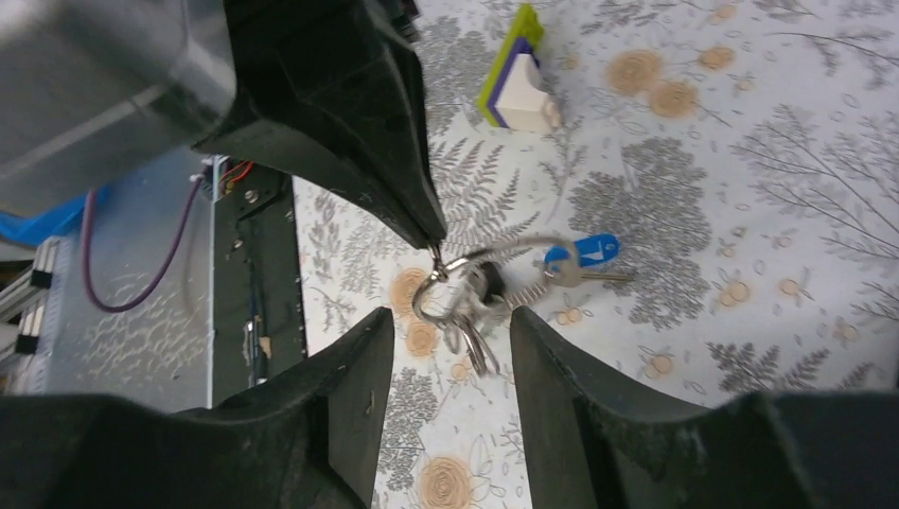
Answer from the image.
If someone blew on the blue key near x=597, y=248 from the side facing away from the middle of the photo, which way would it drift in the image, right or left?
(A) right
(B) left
B
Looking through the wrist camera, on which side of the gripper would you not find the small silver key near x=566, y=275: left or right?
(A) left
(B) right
A
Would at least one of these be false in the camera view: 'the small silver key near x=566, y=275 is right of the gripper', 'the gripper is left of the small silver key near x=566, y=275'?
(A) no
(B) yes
A
